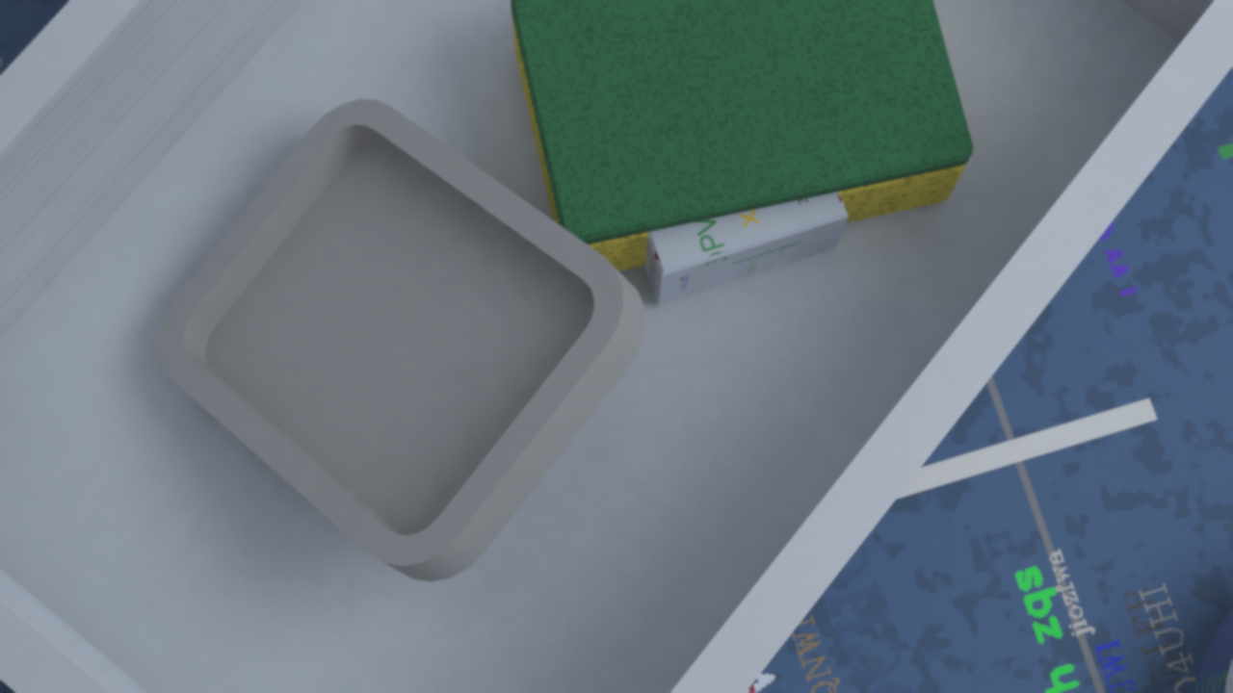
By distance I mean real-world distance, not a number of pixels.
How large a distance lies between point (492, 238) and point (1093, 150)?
0.151 m

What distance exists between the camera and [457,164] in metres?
0.487

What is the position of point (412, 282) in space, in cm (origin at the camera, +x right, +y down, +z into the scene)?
(-4.6, -1.4, 49.2)

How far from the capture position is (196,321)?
0.504 meters

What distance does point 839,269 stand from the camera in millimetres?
520

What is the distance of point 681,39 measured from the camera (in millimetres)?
497

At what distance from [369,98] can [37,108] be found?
0.324 feet

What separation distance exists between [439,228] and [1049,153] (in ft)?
0.494

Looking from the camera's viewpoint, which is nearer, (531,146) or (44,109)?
(44,109)

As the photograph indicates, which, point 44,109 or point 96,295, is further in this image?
point 96,295

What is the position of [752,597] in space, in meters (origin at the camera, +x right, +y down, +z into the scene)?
(0.027, 0.050, 0.429)

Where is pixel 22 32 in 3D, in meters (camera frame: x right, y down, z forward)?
(-0.147, -0.078, 0.536)

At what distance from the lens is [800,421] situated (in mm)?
512

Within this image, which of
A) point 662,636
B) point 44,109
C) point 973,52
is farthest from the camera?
point 973,52

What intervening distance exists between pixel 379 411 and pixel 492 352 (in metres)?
0.029

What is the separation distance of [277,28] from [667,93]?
104mm

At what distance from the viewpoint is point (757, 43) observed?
497 millimetres

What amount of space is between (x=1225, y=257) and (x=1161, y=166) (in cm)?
2.7

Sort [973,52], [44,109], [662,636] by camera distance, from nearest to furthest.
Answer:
[44,109] < [662,636] < [973,52]

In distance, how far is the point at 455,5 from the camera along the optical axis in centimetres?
53.6

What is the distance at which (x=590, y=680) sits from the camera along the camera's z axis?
1.630 ft

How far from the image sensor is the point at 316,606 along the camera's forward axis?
50.0 centimetres
